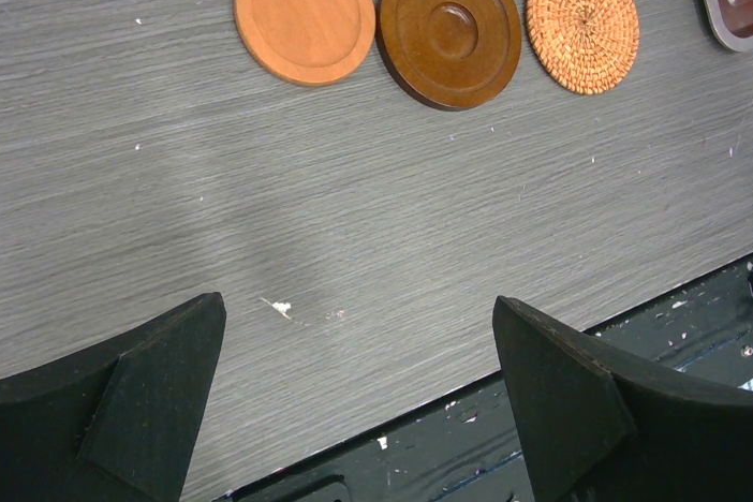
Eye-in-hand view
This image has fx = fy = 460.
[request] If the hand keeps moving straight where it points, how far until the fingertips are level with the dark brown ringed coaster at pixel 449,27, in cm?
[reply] 24.1 centimeters.
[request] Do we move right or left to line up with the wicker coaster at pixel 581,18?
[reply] Right.
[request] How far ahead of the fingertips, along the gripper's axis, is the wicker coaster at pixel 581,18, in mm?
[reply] 283 millimeters.
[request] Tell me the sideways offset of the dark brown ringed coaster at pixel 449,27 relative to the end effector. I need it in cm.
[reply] 6.3 centimeters to the right.
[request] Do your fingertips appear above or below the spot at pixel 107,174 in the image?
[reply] Below.
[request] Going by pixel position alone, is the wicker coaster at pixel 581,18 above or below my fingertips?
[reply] Above.
